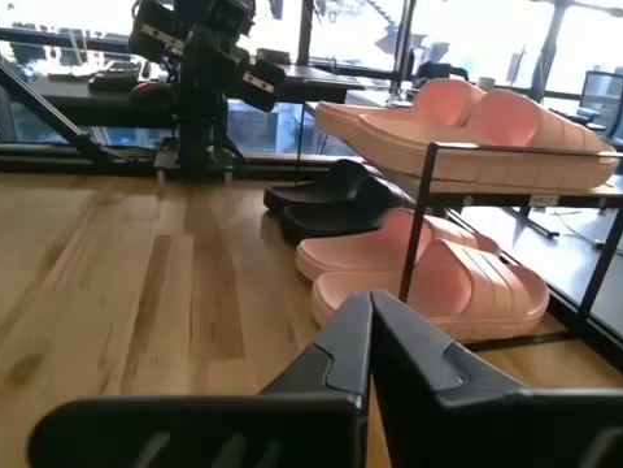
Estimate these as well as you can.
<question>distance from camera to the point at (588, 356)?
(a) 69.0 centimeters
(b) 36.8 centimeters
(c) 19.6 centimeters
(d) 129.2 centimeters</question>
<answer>b</answer>
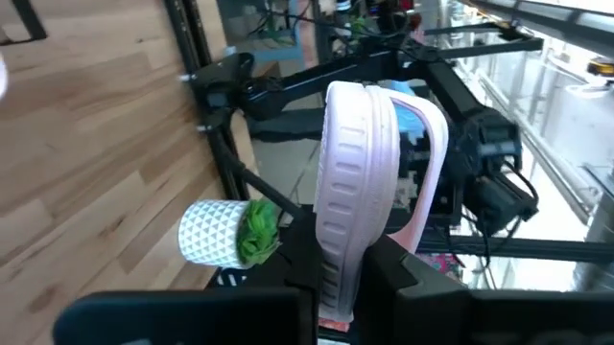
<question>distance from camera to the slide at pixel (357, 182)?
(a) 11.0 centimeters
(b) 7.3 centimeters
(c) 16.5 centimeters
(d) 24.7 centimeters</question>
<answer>b</answer>
